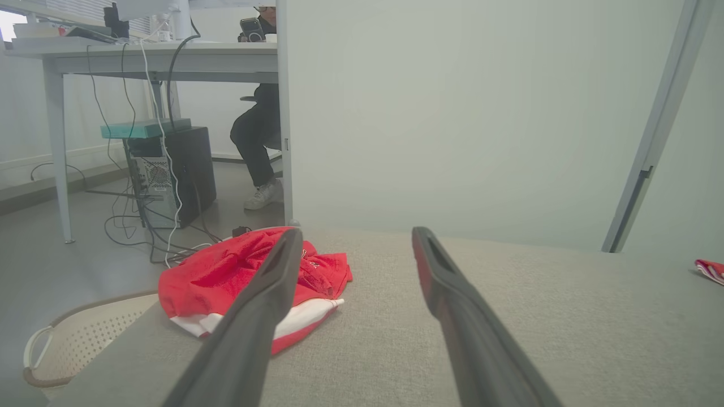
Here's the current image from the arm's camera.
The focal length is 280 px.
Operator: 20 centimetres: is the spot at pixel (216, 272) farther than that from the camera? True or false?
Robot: True.
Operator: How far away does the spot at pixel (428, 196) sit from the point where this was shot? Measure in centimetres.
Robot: 84.8
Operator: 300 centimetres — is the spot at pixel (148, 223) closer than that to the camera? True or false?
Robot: True.
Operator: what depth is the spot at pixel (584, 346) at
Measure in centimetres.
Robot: 28.6
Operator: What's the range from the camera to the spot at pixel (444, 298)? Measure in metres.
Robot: 0.076
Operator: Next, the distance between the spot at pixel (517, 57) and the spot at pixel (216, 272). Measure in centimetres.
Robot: 81.6
